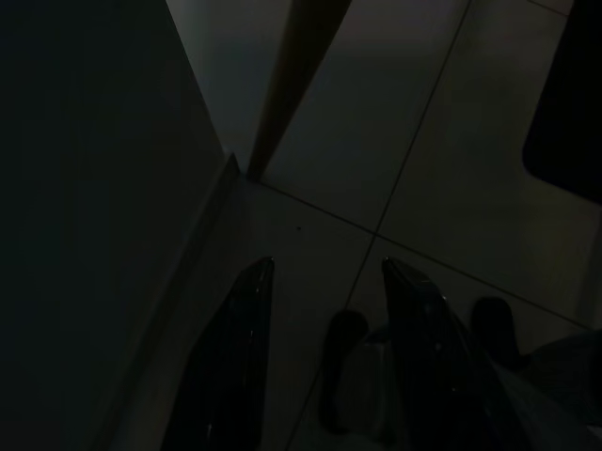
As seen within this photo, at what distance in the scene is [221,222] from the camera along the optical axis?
27.17 inches

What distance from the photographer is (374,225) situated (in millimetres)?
694

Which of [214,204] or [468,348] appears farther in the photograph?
[214,204]

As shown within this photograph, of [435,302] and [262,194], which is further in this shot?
[262,194]

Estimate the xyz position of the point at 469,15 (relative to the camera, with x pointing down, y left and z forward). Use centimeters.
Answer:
(-44.9, -36.3, 81.5)

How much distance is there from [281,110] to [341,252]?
0.284 m

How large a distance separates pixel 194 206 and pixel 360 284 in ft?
1.012

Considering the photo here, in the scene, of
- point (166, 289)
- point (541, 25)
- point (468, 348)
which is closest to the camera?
point (468, 348)

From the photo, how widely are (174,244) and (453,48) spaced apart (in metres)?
0.688

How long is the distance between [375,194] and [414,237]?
105mm

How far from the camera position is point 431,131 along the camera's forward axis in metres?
0.746

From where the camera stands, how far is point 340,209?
0.700 meters

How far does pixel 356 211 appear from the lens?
700 mm

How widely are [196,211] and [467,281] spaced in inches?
19.06

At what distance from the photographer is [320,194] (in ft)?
2.314

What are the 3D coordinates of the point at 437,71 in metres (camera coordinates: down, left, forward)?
(-0.314, -0.281, 0.782)

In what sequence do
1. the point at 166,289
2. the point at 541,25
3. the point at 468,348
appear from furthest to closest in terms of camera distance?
the point at 541,25
the point at 166,289
the point at 468,348

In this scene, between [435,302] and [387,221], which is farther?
[387,221]

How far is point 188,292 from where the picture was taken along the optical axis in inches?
25.89

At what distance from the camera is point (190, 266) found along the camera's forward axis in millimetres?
652

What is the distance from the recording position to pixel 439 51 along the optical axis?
793 millimetres

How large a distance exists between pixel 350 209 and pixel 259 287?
2.034 feet

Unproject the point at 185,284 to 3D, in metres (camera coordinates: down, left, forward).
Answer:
(0.105, 0.201, 0.661)
